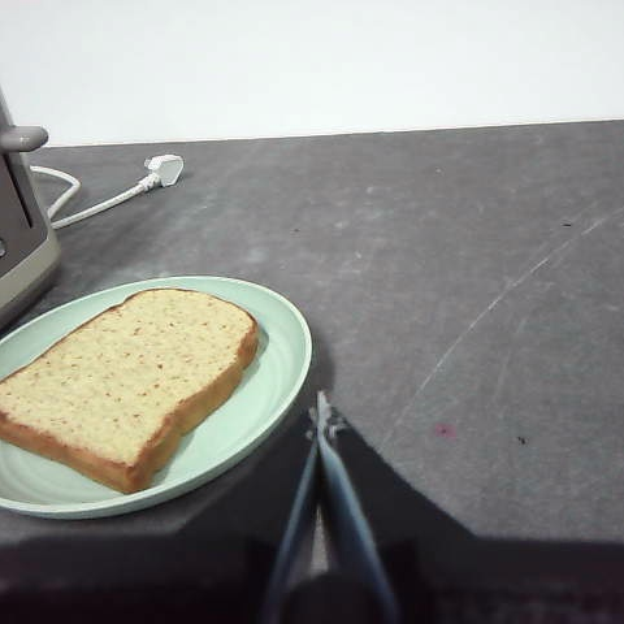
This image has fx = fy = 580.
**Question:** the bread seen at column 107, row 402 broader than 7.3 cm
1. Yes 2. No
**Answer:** 1

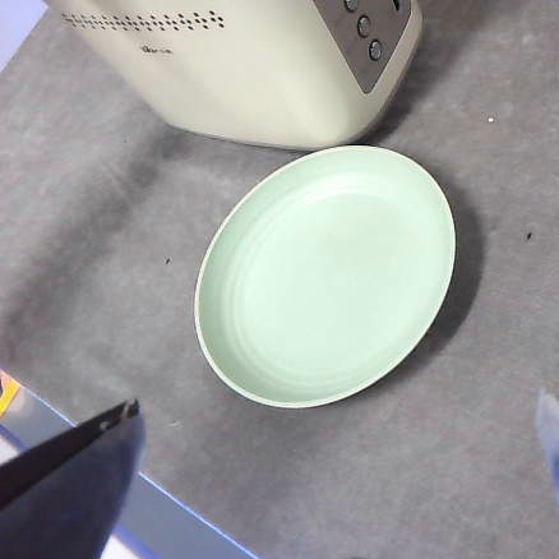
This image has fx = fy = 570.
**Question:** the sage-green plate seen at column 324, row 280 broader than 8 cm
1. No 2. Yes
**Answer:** 2

